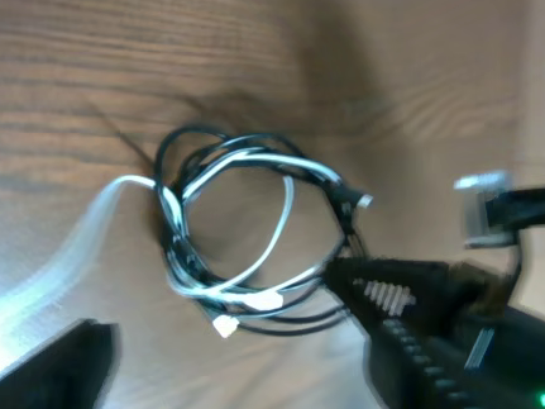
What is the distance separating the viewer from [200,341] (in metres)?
0.331

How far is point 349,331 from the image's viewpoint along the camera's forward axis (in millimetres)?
476

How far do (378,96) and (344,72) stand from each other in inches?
2.56

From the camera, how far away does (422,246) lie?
57.3 centimetres

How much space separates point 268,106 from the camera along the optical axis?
1.156 ft

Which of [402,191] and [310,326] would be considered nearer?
[310,326]

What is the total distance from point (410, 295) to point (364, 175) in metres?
0.233

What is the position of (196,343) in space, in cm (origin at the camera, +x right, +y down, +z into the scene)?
(-6.2, 11.2, 32.9)

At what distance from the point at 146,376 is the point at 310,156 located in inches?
9.33

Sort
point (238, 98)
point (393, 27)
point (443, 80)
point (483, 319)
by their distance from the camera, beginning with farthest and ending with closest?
1. point (443, 80)
2. point (393, 27)
3. point (238, 98)
4. point (483, 319)

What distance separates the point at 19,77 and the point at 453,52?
542mm

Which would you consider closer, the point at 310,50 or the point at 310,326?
the point at 310,50

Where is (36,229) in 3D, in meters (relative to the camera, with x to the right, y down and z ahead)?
(-0.141, 0.015, 0.236)

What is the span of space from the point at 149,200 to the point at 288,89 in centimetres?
16.3

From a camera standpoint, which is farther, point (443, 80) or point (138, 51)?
point (443, 80)

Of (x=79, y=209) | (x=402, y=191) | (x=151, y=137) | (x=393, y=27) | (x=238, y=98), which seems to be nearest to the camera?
(x=79, y=209)

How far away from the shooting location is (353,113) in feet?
1.427

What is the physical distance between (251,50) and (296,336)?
0.894ft

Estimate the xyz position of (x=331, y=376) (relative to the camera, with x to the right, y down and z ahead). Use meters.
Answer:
(0.065, 0.191, 0.463)

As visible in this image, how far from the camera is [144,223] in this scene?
28.4 cm

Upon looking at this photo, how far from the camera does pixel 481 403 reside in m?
0.063

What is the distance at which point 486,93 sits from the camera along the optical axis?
2.178 feet

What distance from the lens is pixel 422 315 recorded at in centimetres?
23.6
